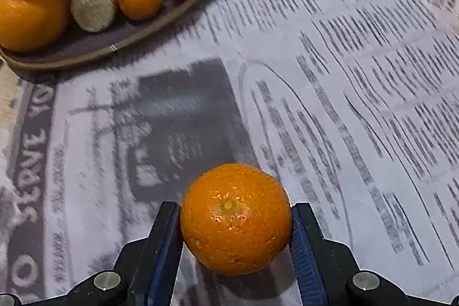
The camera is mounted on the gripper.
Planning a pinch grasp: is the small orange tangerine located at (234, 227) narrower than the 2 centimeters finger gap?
no

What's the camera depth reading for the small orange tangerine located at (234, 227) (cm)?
10.4

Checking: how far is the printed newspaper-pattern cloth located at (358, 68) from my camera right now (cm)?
20.6

